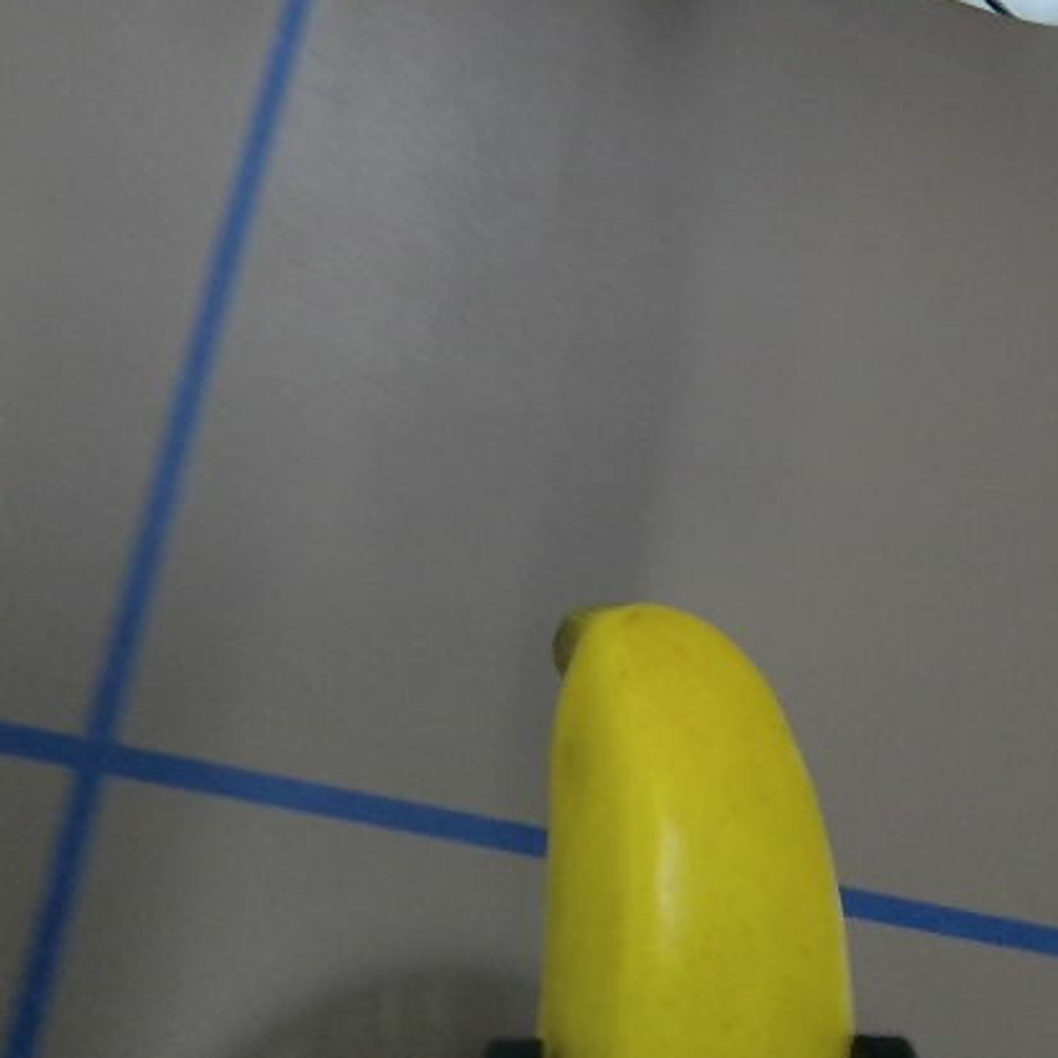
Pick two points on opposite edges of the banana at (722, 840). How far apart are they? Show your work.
True span ≈ 4.0 cm
Endpoints: (550, 840), (826, 840)
Span in pixels = 826 − 550 = 276 px
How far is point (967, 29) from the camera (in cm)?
54.9
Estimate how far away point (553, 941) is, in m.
0.165
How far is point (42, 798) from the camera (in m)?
0.365
